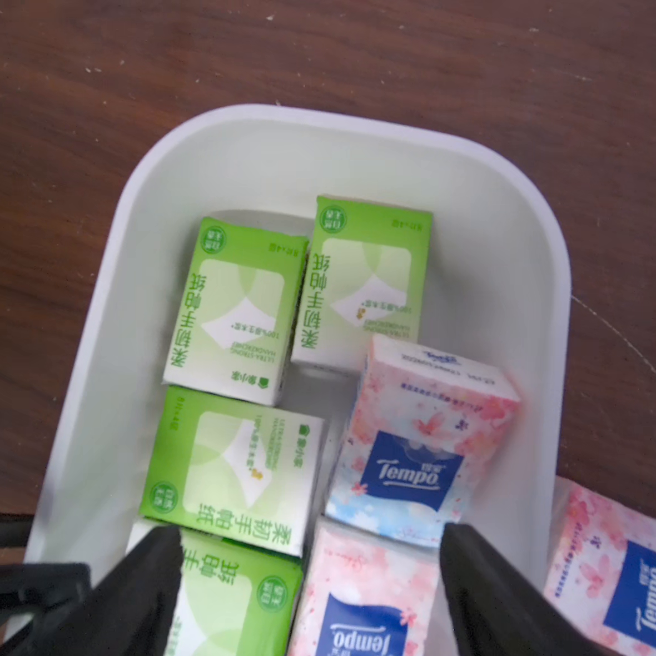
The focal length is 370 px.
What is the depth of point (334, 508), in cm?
15.6
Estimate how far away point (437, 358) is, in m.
0.146
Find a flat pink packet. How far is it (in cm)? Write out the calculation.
Position in the image: (362, 601)
Edges: (302, 592), (429, 621)
Size in the image = sqrt((429 - 302)^2 + (621 - 592)^2) = 130 px
Actual size ≈ 5.0 cm
Distance from the camera = focal length * actual size / size in the image = 370 * 5.0 / 130 = 14.2 cm
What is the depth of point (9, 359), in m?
0.209
